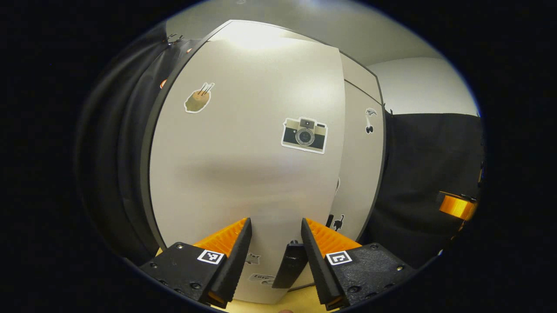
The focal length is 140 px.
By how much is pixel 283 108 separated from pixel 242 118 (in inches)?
1.97

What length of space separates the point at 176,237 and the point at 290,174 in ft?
0.602

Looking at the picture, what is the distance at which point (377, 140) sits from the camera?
0.297 m

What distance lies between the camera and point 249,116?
14.7cm

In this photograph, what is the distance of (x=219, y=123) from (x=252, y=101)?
0.048 meters

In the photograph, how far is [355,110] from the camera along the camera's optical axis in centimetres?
26.7

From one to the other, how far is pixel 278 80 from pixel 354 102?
0.698 feet

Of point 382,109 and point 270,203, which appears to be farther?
point 382,109

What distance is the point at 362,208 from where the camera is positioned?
0.287 meters

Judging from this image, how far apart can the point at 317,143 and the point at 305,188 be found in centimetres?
6.4

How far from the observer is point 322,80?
0.552ft

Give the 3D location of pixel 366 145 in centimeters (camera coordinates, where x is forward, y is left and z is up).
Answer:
(28.0, -20.8, 3.5)

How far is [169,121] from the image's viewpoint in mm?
126

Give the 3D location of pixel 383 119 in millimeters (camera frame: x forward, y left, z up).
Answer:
(311, -309, 131)

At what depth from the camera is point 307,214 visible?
0.159 meters

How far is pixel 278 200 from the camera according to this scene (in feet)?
0.500

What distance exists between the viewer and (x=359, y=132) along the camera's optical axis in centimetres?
27.1

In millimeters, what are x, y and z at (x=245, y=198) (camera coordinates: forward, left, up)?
(145, 36, -50)

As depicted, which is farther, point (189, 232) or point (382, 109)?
point (382, 109)

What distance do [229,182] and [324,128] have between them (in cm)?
13.5
